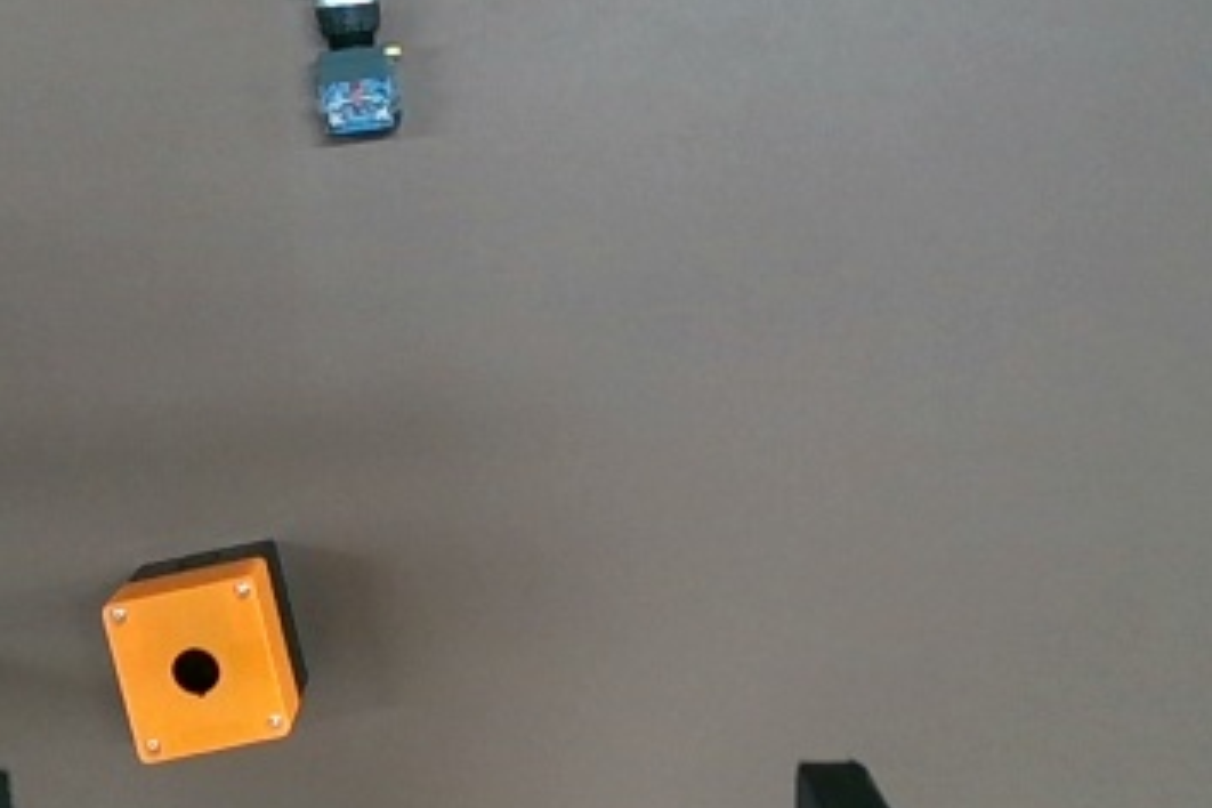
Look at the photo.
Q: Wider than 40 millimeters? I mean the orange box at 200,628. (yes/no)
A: yes
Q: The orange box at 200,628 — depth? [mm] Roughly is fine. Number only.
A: 599
